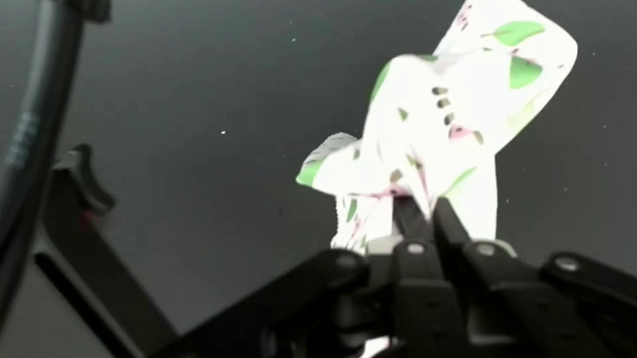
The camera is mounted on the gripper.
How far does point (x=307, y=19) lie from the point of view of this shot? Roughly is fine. roughly 37 centimetres
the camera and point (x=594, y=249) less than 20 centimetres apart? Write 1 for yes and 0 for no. 0
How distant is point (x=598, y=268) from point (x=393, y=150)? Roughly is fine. roughly 8 centimetres
